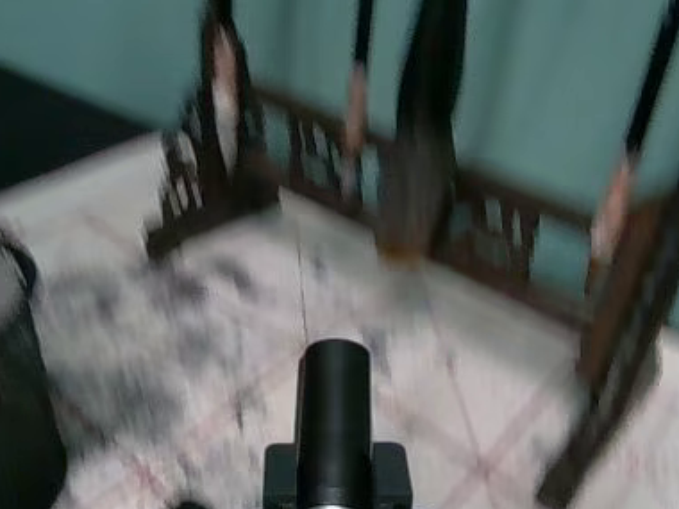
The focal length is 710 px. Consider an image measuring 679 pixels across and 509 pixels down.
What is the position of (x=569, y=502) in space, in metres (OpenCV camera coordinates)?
(0.089, 0.096, 0.279)

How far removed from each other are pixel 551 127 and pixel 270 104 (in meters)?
0.16

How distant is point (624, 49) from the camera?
0.36m

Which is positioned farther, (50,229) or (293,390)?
(50,229)

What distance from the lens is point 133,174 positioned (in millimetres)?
474

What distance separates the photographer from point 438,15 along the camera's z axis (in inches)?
10.26

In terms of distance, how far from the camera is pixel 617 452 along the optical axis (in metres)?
0.30

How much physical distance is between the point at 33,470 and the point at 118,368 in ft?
0.26

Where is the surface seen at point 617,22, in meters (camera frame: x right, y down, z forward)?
(0.138, -0.116, 0.355)

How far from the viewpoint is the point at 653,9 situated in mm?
343

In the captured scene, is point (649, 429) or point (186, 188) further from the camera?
point (186, 188)

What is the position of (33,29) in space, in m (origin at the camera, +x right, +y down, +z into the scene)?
(-0.291, -0.214, 0.647)

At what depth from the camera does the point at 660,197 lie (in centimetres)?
25.6

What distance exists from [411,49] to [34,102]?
40.8cm

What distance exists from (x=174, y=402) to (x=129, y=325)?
0.195 feet

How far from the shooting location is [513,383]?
1.090ft

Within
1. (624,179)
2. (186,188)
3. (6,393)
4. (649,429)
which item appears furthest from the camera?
(186,188)

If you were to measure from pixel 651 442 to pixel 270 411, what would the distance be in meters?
0.16

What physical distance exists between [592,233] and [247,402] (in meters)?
0.16

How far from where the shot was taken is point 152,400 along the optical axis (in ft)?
1.01

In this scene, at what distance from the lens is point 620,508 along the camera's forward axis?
280mm

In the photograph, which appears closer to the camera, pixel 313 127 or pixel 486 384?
pixel 486 384

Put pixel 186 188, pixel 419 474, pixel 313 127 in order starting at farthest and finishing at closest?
pixel 186 188
pixel 313 127
pixel 419 474
